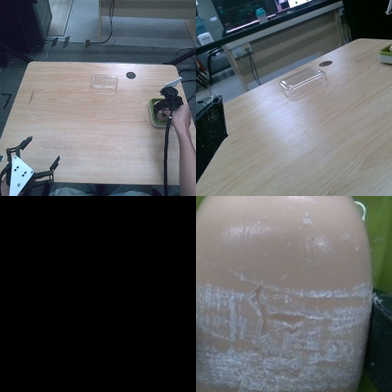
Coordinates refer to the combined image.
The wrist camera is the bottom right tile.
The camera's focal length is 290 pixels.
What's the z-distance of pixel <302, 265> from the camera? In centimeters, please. 7.1 cm
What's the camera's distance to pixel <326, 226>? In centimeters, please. 7.2 cm
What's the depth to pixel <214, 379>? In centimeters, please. 7.4 cm
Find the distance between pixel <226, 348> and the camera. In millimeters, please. 72 mm
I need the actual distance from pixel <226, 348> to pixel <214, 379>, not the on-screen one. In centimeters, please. 1.0 cm
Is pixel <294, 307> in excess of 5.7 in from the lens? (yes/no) no
